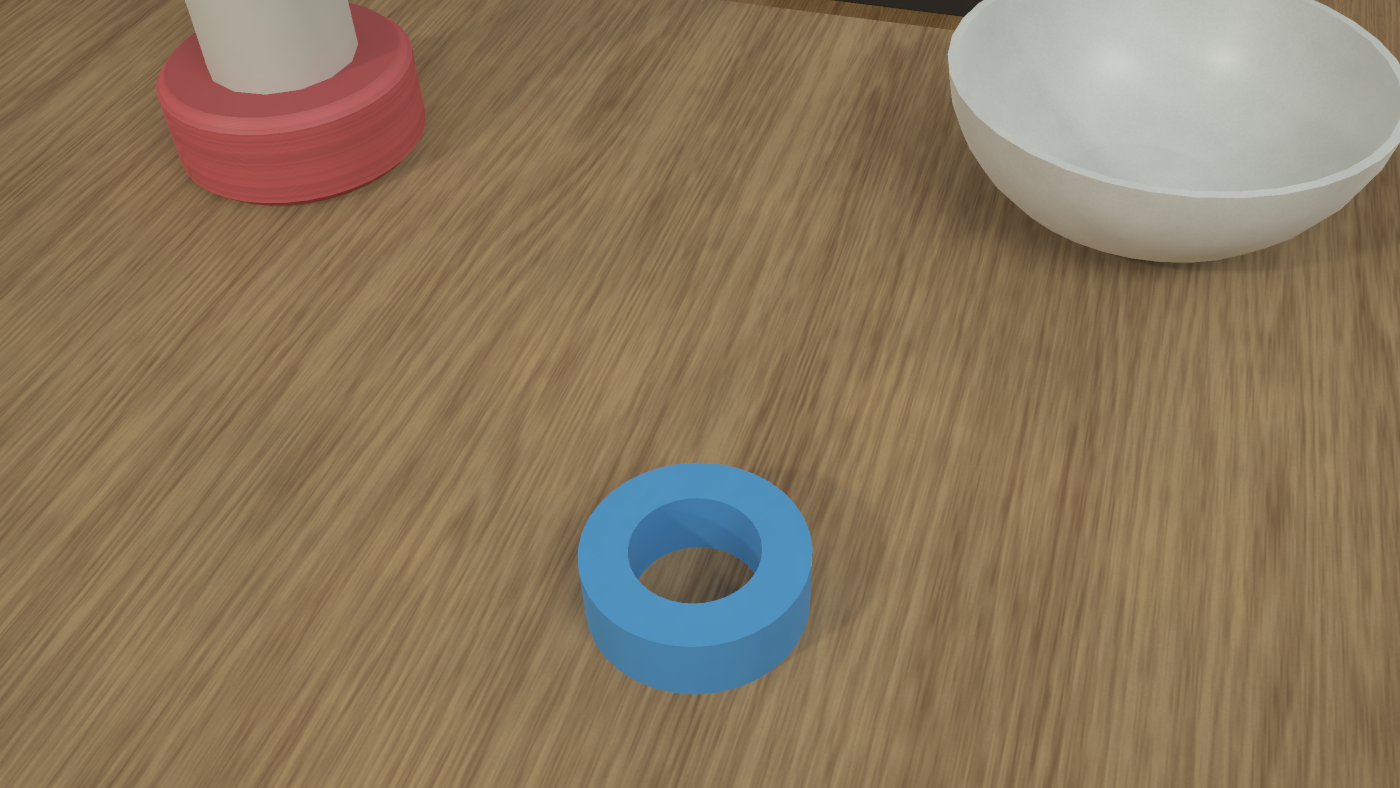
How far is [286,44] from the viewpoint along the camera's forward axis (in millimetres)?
426

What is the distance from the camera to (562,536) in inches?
13.43

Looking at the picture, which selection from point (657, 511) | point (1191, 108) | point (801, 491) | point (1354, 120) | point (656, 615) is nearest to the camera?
point (656, 615)

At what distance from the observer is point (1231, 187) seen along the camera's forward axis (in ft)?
1.422

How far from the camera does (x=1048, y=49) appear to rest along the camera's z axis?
1.499 feet

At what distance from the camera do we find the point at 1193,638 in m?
0.313

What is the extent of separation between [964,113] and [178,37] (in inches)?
13.00

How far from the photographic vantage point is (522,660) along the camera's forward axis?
0.314 metres

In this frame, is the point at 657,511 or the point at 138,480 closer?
the point at 657,511

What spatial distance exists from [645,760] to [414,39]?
0.341 metres

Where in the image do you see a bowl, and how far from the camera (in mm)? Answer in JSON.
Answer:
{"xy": [1174, 118], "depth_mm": 457}

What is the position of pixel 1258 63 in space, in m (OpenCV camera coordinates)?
(0.189, -0.112, 0.445)

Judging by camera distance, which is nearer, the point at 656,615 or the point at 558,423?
the point at 656,615

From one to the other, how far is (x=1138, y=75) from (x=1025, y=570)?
0.714ft

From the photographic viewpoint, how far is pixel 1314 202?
0.362 metres

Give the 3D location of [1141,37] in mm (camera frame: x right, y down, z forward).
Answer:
(155, -125, 460)

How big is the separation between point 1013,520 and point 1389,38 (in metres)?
1.761

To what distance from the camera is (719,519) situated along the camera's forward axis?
32.8 cm
